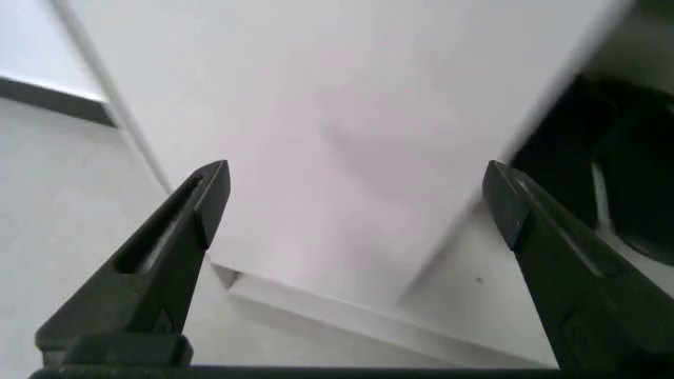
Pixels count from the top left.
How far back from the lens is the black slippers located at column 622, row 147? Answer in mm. 335 millimeters.
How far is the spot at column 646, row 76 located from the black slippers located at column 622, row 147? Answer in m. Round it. 0.07 meters.
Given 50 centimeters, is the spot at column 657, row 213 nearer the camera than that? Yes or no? Yes.
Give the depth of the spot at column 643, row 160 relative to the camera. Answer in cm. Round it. 32 centimeters.
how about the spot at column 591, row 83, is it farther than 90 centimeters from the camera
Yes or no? No.
